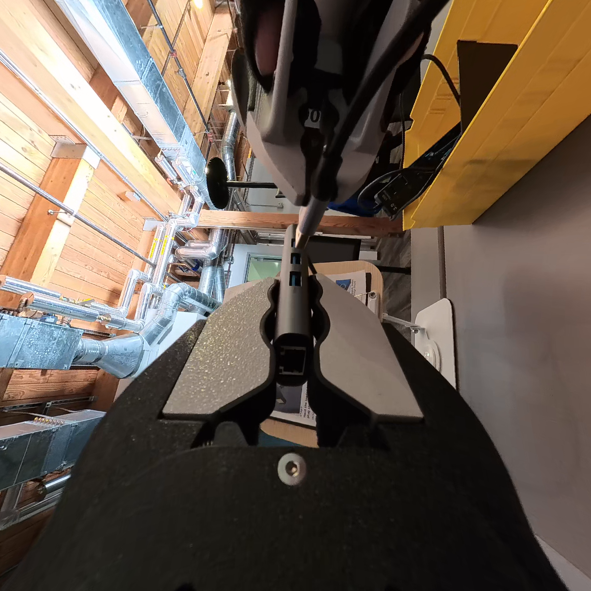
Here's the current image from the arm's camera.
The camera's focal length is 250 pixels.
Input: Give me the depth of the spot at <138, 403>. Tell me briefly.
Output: The spot at <138, 403> sits 0.06 metres from the camera.
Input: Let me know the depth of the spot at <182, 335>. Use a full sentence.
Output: The camera sees the spot at <182, 335> at a depth of 0.09 metres.
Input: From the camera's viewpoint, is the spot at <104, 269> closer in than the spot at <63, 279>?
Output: No
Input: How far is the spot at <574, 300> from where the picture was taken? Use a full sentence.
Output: The z-distance from the camera to the spot at <574, 300> is 0.22 metres.
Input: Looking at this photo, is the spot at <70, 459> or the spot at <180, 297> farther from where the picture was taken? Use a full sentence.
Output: In terms of distance to the camera, between the spot at <70, 459> and the spot at <180, 297> the larger belongs to the spot at <180, 297>.
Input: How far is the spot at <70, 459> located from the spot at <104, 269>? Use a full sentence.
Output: The distance separating the spot at <70, 459> and the spot at <104, 269> is roughly 1.88 metres.
